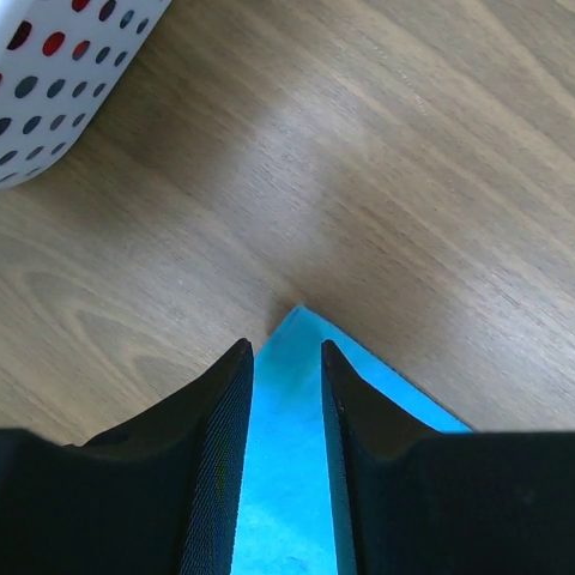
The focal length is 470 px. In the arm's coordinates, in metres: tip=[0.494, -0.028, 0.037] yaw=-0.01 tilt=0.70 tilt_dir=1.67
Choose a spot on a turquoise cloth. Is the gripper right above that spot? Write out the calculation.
Turquoise cloth: pixel (285, 520)
Spot straight below the gripper: (290, 337)
Gap right in the picture ~ -0.002 m
Gap up in the picture ~ -0.074 m
Picture right, in the arm's axes = (cos(yaw), sin(yaw)) = (cos(-0.01), sin(-0.01)) = (1.000, -0.010)
Picture up, in the arm's axes = (-sin(yaw), cos(yaw)) = (0.010, 1.000)
Move = gap right * picture right + gap up * picture up = -0.002 * (1.000, -0.010) + (-0.074) * (0.010, 1.000) = (-0.003, -0.074) m
Target = tip + move = (0.494, -0.028) + (-0.003, -0.074) = (0.491, -0.102) m
Distance to move = sqrt((-0.003)**2 + (-0.074)**2) = 0.074 m
Lined up (within 0.02 m)? 0.074 >= 0.02, so no
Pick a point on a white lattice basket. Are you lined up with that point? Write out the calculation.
White lattice basket: pixel (6, 104)
Spot straight below the gripper: (290, 337)
Gap right in the picture ~ -0.056 m
Gap up in the picture ~ 0.068 m
Picture right, in the arm's axes = (cos(yaw), sin(yaw)) = (cos(-0.01), sin(-0.01)) = (1.000, -0.010)
Picture up, in the arm's axes = (-sin(yaw), cos(yaw)) = (0.010, 1.000)
Move = gap right * picture right + gap up * picture up = -0.056 * (1.000, -0.010) + 0.068 * (0.010, 1.000) = (-0.055, 0.069) m
Target = tip + move = (0.494, -0.028) + (-0.055, 0.069) = (0.439, 0.041) m
Distance to move = sqrt((-0.055)**2 + 0.069**2) = 0.088 m
Lined up (within 0.02 m)? 0.088 >= 0.02, so no
